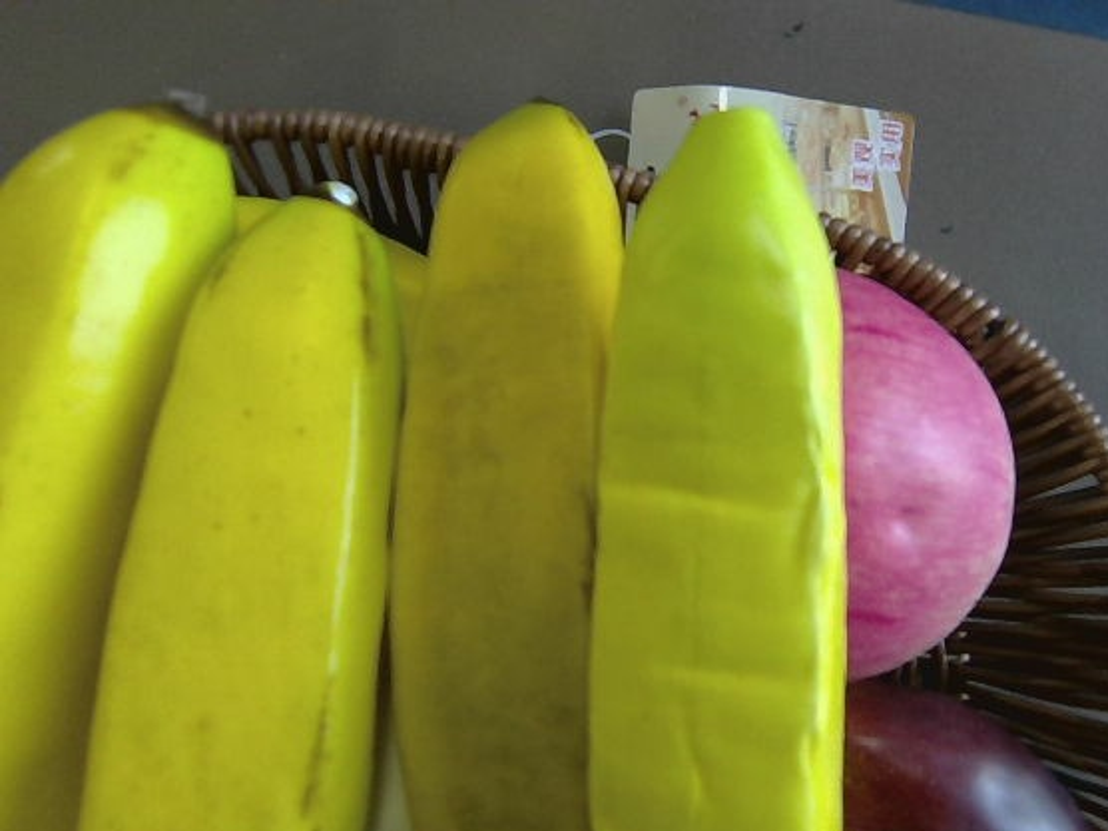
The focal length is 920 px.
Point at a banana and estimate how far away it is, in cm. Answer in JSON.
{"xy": [228, 778], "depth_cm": 12.9}
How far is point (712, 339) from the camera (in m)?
0.116
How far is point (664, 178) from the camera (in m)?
0.130
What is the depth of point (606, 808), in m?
0.116
